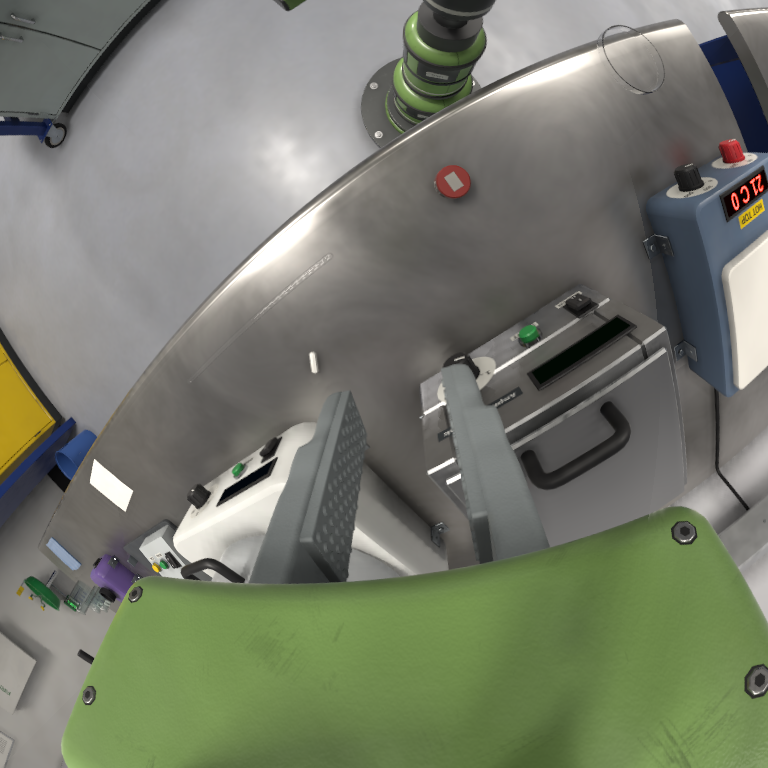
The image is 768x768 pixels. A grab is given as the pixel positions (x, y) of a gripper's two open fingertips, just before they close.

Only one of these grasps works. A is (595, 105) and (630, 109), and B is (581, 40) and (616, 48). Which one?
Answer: B

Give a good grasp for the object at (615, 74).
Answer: [[613, 92], [615, 62]]

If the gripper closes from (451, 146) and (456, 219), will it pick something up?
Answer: Yes

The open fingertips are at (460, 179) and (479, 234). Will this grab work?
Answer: No

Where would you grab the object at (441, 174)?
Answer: [[435, 160], [465, 206]]

